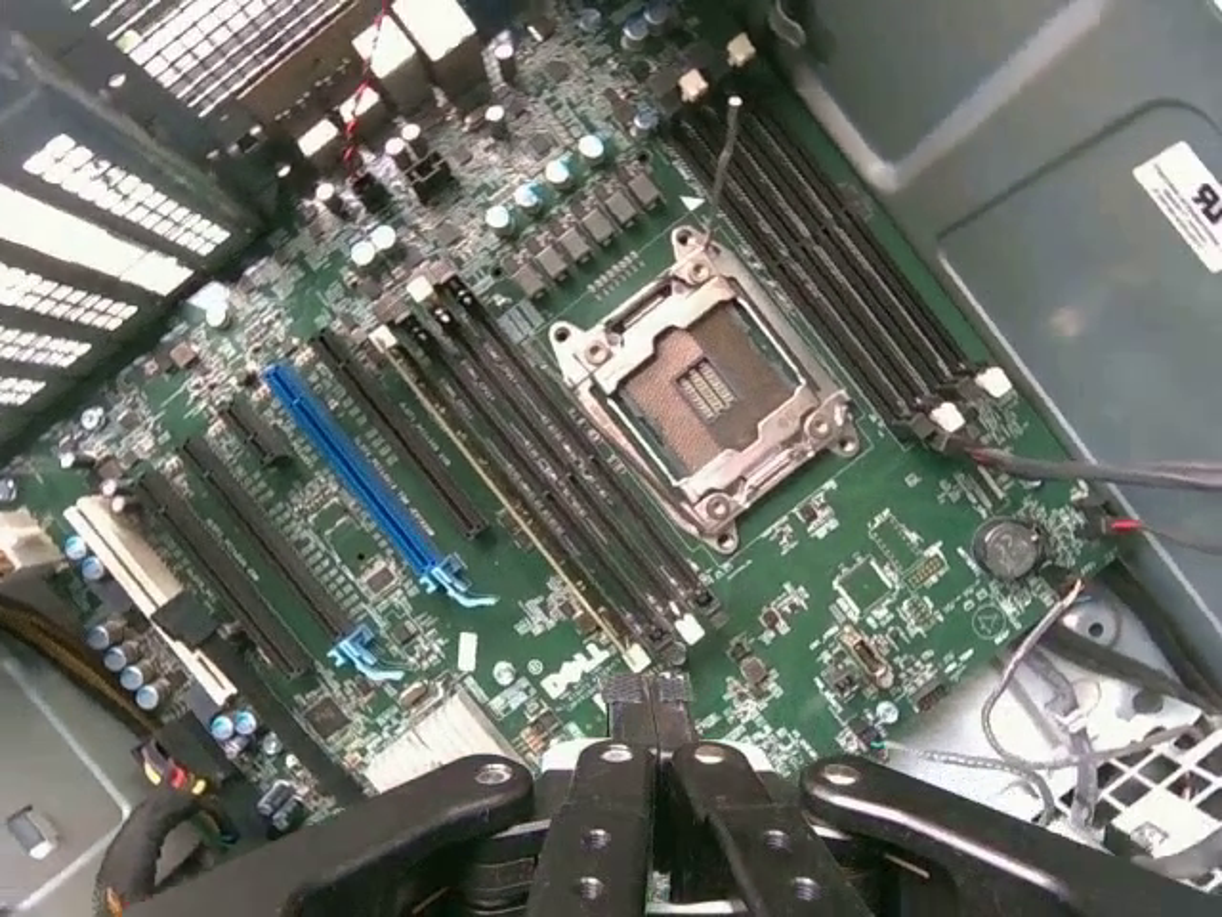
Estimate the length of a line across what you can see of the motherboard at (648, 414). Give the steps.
Physical size ≈ 30.7 cm
Endpoints: (213, 736), (896, 232)
Apparent size = √((896 - 213)² + (736 - 232)²) = 849 px
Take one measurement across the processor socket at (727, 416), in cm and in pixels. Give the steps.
Physical size ≈ 8.3 cm
Endpoints: (633, 298), (779, 482)
Apparent size = √((779 - 633)² + (482 - 298)²) = 235 px
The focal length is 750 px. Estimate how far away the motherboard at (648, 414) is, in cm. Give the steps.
Depth = focal length × physical size / apparent size = 750 × 30.7 / 849 = 27.1 cm
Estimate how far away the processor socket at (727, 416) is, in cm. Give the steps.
Depth = focal length × physical size / apparent size = 750 × 8.3 / 235 = 26.5 cm
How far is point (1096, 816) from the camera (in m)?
0.27
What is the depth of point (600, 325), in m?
0.27
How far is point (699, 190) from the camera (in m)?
0.27
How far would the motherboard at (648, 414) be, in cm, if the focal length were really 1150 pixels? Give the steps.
Depth = focal length × physical size / apparent size = 1150 × 30.7 / 849 = 41.6 cm
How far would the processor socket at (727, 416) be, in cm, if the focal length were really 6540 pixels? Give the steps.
Depth = focal length × physical size / apparent size = 6540 × 8.3 / 235 = 231.0 cm
